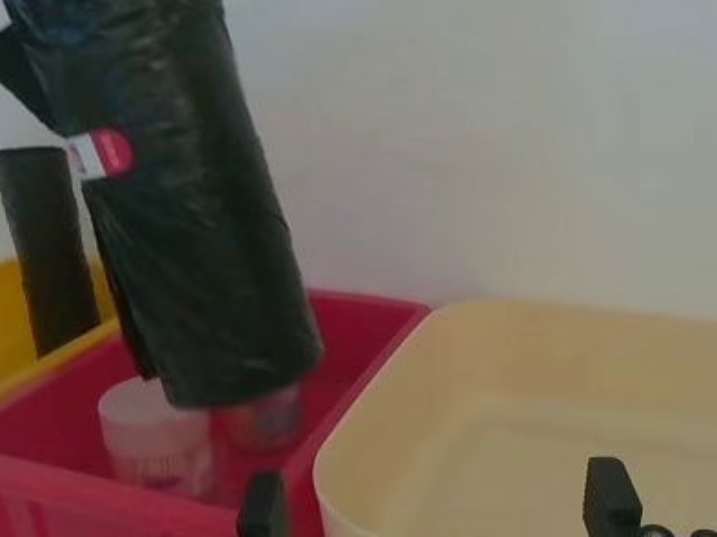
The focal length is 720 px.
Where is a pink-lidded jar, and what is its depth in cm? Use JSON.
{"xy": [157, 441], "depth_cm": 32.6}
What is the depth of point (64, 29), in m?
0.158
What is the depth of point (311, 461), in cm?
31.5
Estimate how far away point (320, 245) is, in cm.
50.5
